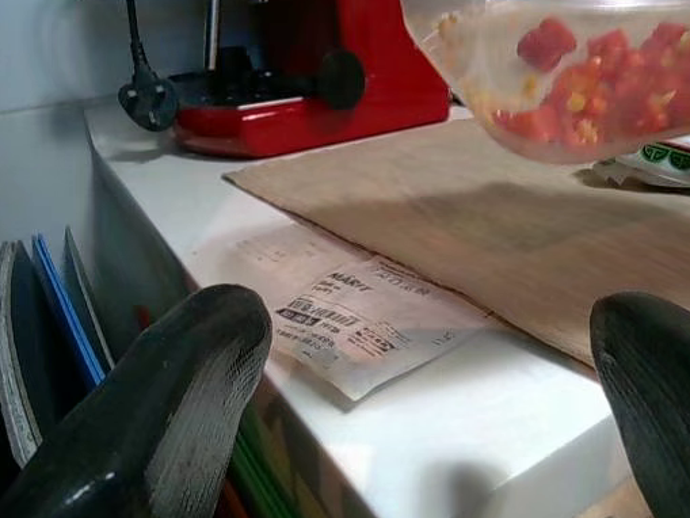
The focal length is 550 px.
Q: Estimate the distance from the camera to the printed receipt at (x=350, y=323).
A. 20.0 centimetres B. 11.7 centimetres
A: A. 20.0 centimetres
Q: Estimate the distance from the camera to point (x=435, y=339).
A. 18.5 centimetres B. 11.5 centimetres C. 7.2 centimetres D. 29.7 centimetres
A: A. 18.5 centimetres
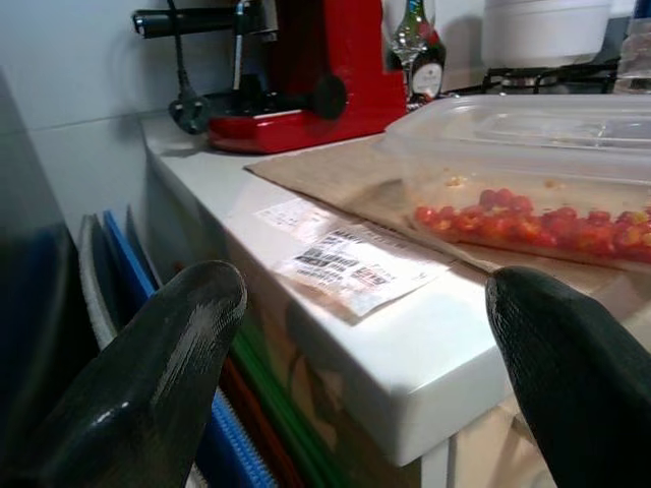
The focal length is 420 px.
Q: Estimate the distance from the camera to point (x=210, y=114).
A. 26.7 centimetres B. 14.6 centimetres C. 49.1 centimetres
A: C. 49.1 centimetres
Q: Estimate the distance from the camera to point (x=167, y=304).
A. 7.4 centimetres B. 14.6 centimetres C. 1.9 centimetres D. 3.7 centimetres
A: A. 7.4 centimetres
